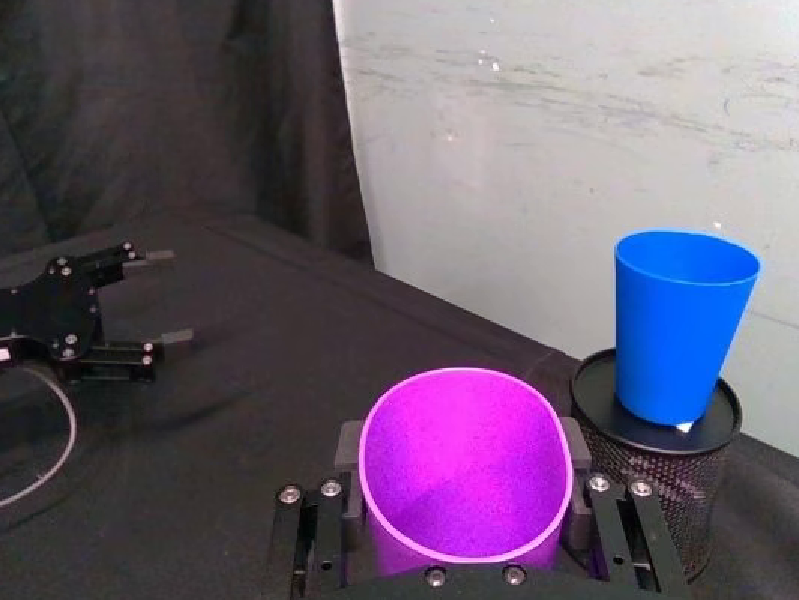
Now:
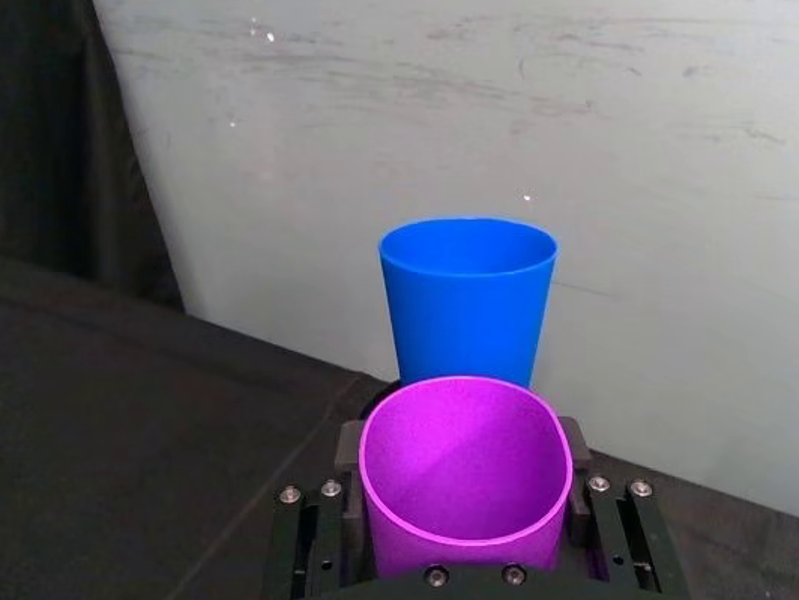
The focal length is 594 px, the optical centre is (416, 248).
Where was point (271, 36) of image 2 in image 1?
[495, 66]
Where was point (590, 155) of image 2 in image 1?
[788, 190]
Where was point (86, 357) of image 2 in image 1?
[341, 305]
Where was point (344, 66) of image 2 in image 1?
[558, 95]
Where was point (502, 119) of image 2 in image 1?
[702, 150]
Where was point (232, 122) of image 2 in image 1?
[449, 136]
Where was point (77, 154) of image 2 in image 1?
[322, 153]
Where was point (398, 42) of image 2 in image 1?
[611, 77]
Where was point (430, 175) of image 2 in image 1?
[625, 196]
